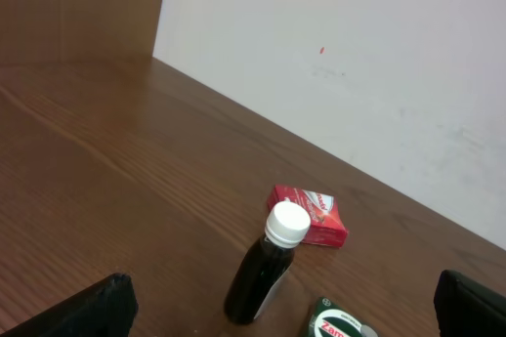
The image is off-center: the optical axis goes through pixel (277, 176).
(1) I'm trying to figure out where the dark bottle is compared to the tips of the gripper fingers. Can you give me x, y, z in inches? The axes follow the camera: x right, y down, z forward.
Solution: (-0.2, 1.1, 5.3)
